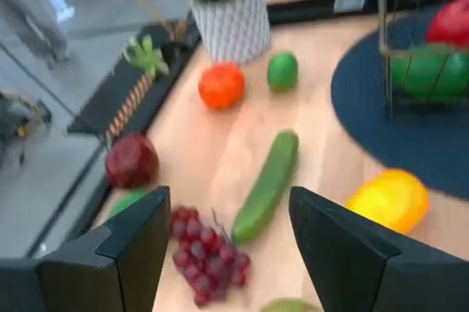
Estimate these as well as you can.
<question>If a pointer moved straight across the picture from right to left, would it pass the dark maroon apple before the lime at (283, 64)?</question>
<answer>no</answer>
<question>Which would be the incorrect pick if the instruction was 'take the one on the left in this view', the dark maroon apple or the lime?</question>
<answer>the lime</answer>
